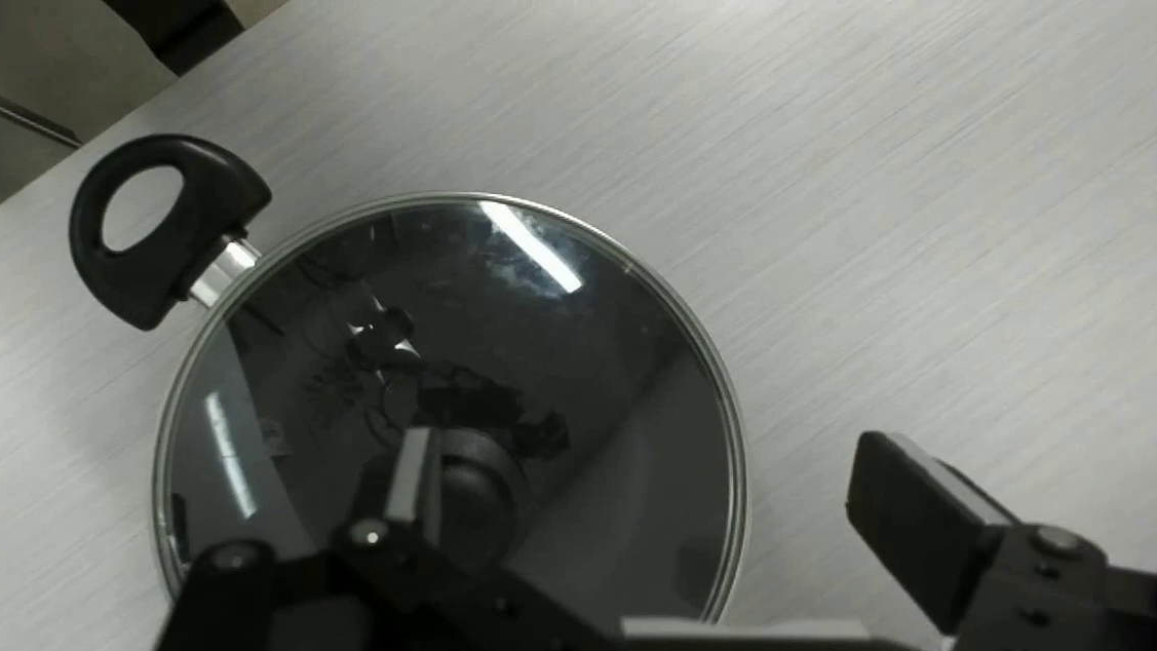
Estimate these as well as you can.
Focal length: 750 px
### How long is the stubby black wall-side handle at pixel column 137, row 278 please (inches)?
About 3.1 inches

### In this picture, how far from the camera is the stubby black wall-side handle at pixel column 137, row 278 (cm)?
About 30.9 centimetres

